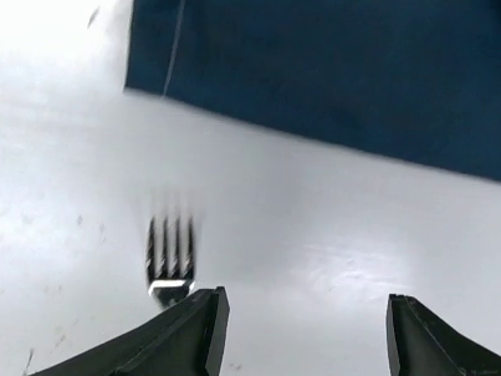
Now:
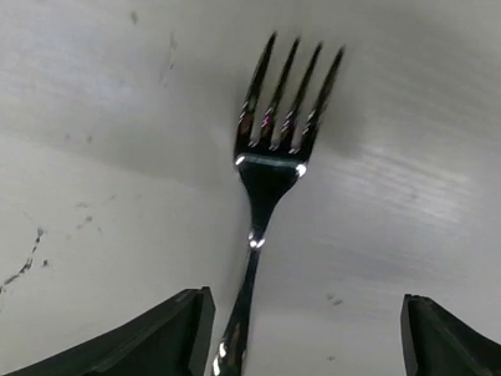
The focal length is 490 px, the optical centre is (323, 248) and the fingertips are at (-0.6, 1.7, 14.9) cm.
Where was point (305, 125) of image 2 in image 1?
[185, 258]
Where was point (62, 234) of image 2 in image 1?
[46, 351]
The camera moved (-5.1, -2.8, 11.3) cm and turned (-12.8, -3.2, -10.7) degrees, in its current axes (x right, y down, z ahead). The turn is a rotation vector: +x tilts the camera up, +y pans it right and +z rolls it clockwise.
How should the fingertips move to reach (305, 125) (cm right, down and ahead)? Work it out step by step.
Same point in image 1: (185, 258)
Lens distortion: small
Without the rotation = (185, 258) rotated by (12.8, 3.2, 10.7) degrees = (222, 125)
Parallax in x = 222 - 305 = -83 px
Pixels from centre = 222 - 323 = -101 px
Depth = (focal length * move right - pixels from centre * move ahead) / parallax = (490 * (-5.1) - (-101) * 11.3) / (-83) = (-2499 - (-1141.3)) / (-83) = -1357.7 / (-83) = 16.4 cm
Right of the camera = (x - centre x) * depth / focal length = (305 - 323) * 16.4 / 490 = -0.6 cm
Down from the camera = (y - centre y) * depth / focal length = (125 - 248) * 16.4 / 490 = -4.1 cm
From the fingertips = (right, down, depth) - fingertips = (-0.6, -4.1, 16.4) - (-0.6, 1.7, 14.9) = (0.0, -5.8, 1.5) cm
Is that point where the fingertips would close? no
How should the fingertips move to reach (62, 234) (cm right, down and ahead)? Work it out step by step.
Same point in image 1: (46, 351)
Lens distortion: small
Without the rotation = (46, 351) rotated by (12.8, 3.2, 10.7) degrees = (80, 191)
Parallax in y = 191 - 234 = -43 px
Pixels from centre = 191 - 248 = -57 px
Depth = (focal length * move down - pixels from centre * move ahead) / parallax = (490 * (-2.8) - (-57) * 11.3) / (-43) = (-1372 - (-644.1)) / (-43) = -727.9 / (-43) = 16.9 cm
Right of the camera = (x - centre x) * depth / focal length = (62 - 323) * 16.9 / 490 = -9.0 cm
Down from the camera = (y - centre y) * depth / focal length = (234 - 248) * 16.9 / 490 = -0.5 cm
From the fingertips = (right, down, depth) - fingertips = (-9.0, -0.5, 16.9) - (-0.6, 1.7, 14.9) = (-8.4, -2.2, 2.0) cm
Is that point where the fingertips would close? no
